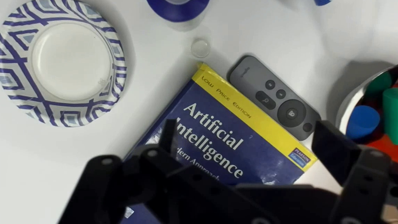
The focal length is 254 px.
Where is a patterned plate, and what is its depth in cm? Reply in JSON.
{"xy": [60, 107], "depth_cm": 32.0}
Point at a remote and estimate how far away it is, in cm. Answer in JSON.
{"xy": [274, 96], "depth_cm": 33.4}
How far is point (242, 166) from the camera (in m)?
0.312
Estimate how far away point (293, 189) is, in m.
0.095
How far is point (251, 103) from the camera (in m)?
0.296
